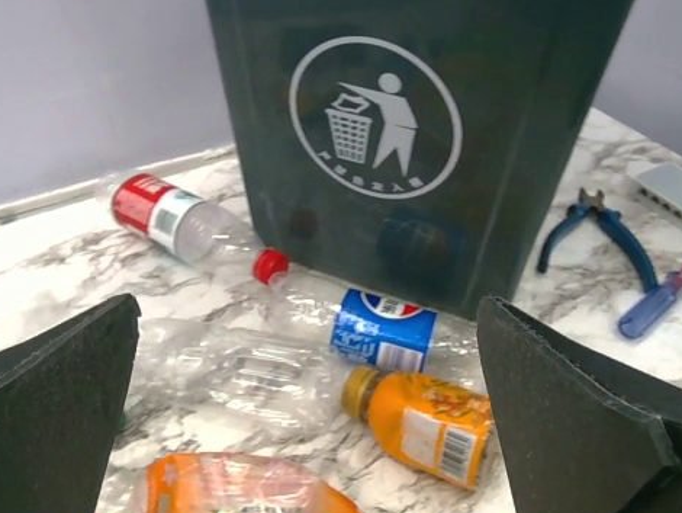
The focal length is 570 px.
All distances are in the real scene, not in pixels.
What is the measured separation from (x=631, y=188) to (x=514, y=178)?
0.365m

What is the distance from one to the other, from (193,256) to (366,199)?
0.622 ft

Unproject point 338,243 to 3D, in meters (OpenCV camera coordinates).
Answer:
(-0.002, -0.012, 0.518)

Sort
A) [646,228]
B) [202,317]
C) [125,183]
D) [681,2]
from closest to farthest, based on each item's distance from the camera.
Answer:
[202,317], [125,183], [646,228], [681,2]

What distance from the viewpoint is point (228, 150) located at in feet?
2.409

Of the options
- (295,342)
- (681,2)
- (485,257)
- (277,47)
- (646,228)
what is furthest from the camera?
(681,2)

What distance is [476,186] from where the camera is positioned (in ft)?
1.341

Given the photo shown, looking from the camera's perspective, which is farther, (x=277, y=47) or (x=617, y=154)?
(x=617, y=154)

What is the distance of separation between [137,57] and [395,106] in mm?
382

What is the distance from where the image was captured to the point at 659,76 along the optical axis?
75.6 cm

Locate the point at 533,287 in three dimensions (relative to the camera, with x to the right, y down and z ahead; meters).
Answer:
(0.187, 0.030, 0.558)

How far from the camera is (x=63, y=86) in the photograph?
23.99 inches

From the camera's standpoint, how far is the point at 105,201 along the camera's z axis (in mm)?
577

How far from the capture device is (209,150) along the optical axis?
73.5 centimetres

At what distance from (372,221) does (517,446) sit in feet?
1.196

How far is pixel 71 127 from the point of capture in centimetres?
64.3

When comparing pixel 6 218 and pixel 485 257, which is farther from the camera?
pixel 6 218

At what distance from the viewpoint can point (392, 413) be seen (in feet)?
1.320

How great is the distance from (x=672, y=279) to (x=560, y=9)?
346 mm

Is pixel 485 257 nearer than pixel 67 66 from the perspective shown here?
Yes

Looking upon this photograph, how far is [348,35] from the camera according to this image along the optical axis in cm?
36.5

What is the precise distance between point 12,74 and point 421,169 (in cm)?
45.1

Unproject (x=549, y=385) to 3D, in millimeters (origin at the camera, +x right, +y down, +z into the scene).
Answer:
(37, 23, 102)
